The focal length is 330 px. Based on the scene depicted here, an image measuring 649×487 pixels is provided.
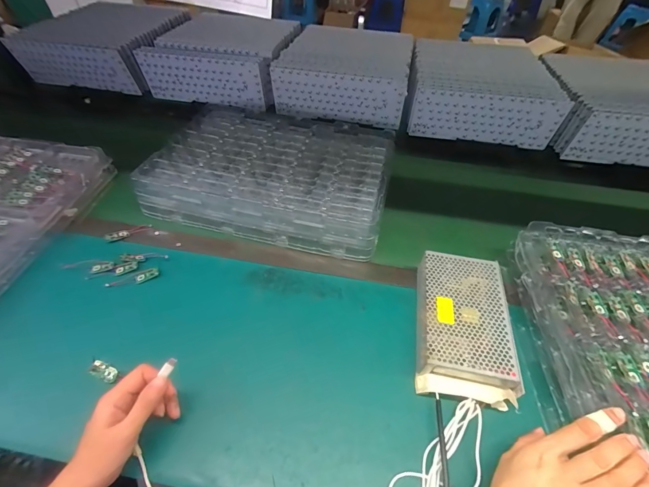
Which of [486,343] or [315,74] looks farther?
[315,74]

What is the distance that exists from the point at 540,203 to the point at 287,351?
2.041 feet

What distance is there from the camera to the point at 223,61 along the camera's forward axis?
0.765 metres

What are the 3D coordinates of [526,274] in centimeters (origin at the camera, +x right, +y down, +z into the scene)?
(29.8, 4.6, 49.0)

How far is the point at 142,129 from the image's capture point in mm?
803

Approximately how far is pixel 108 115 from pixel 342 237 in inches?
29.12

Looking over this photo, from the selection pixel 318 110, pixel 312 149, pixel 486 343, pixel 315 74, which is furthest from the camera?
pixel 318 110

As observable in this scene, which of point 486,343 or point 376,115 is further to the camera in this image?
point 376,115

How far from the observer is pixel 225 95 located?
84.0 cm

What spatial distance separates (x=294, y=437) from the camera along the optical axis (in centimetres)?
38.8

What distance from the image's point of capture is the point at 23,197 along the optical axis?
1.859ft

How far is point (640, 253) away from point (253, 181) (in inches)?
24.49

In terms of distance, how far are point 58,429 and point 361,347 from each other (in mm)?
370

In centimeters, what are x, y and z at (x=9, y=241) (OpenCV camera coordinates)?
(-48.6, -0.4, 51.3)

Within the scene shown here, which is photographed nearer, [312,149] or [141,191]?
[141,191]

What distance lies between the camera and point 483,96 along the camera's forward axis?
0.698m

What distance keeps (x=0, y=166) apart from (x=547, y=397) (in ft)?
3.138

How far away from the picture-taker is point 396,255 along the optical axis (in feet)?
1.937

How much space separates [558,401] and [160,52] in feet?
3.251

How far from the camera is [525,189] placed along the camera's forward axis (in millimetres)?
722

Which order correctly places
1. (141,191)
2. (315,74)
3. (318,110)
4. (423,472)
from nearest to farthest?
(423,472) < (141,191) < (315,74) < (318,110)

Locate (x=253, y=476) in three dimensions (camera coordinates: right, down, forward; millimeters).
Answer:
(-76, 251, 358)

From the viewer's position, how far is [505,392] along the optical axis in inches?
15.82
